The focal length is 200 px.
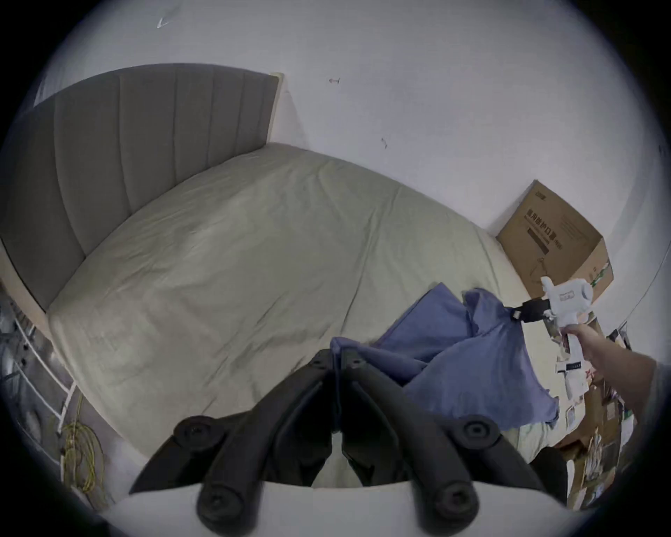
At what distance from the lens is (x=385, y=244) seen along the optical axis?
1.562ft

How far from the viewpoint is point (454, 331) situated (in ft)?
1.114

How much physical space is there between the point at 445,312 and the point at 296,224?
1.215 ft

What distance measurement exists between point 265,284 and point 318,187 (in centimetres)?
41.3

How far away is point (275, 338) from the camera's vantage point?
0.813ft

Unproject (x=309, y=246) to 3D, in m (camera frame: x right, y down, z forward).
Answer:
(-0.053, -0.045, 0.390)

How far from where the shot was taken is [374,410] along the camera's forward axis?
2.36 inches

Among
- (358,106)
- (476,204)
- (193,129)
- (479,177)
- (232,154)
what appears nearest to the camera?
(193,129)

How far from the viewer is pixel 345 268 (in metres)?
0.376

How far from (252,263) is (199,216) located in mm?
190

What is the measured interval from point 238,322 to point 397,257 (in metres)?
0.365

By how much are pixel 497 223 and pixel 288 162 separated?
1.278 meters

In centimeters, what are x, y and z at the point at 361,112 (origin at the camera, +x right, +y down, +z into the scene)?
(12.5, -76.3, 76.3)

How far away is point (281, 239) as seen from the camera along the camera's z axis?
0.380m

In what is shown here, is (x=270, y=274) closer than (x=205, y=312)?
No

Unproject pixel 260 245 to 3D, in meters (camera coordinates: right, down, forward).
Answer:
(-0.141, -0.045, 0.354)

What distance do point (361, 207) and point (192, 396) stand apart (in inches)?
23.27

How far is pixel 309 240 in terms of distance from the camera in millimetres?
402

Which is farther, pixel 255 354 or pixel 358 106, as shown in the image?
pixel 358 106

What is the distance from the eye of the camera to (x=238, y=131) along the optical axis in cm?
58.7

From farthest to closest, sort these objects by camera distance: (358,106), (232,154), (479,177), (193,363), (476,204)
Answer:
1. (476,204)
2. (479,177)
3. (358,106)
4. (232,154)
5. (193,363)

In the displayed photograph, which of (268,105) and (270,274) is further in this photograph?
(268,105)

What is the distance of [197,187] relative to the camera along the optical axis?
1.401 feet
